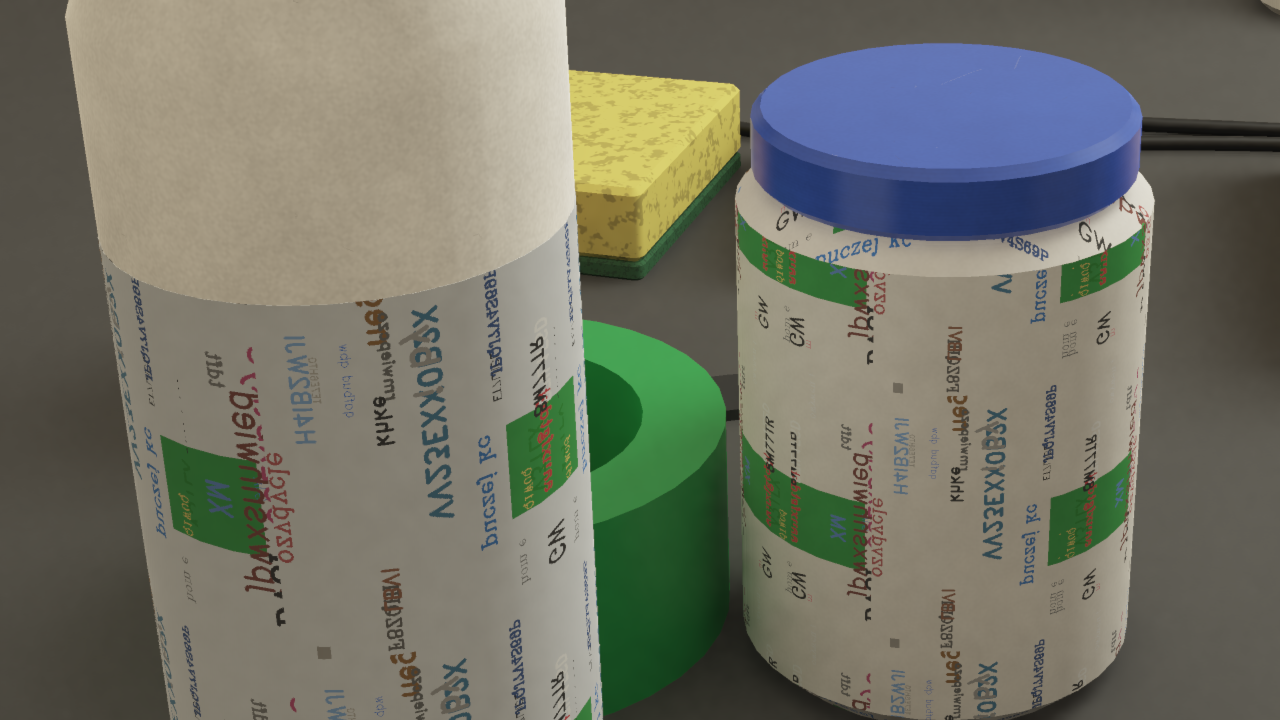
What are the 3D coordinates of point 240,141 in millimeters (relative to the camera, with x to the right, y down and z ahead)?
(-56, -31, 327)

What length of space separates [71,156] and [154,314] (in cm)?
50.0

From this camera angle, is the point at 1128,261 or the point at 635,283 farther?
the point at 635,283

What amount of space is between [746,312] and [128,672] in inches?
6.54

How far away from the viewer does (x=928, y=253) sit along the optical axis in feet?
1.453

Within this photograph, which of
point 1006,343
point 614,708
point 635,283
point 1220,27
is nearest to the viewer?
point 1006,343

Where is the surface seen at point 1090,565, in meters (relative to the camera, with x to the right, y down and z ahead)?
(0.094, 0.043, 0.481)

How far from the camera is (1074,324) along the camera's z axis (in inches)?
17.78

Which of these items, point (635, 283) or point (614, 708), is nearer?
point (614, 708)

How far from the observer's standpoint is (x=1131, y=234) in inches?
17.94

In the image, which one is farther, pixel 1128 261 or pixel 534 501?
pixel 1128 261

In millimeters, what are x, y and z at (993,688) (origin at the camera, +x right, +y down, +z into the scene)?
(74, 69, 483)

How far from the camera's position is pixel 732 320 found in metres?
0.682

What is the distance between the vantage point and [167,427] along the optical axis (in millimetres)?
357

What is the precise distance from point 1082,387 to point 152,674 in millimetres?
218

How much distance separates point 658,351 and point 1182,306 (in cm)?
20.0

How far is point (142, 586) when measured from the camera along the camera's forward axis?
0.558 meters

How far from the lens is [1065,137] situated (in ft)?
1.475

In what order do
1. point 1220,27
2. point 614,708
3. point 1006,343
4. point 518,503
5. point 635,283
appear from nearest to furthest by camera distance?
point 518,503 < point 1006,343 < point 614,708 < point 635,283 < point 1220,27

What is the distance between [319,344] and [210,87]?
41mm

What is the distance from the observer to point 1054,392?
1.496 ft

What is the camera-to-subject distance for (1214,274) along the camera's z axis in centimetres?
69.8

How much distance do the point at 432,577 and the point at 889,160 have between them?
13.5 cm
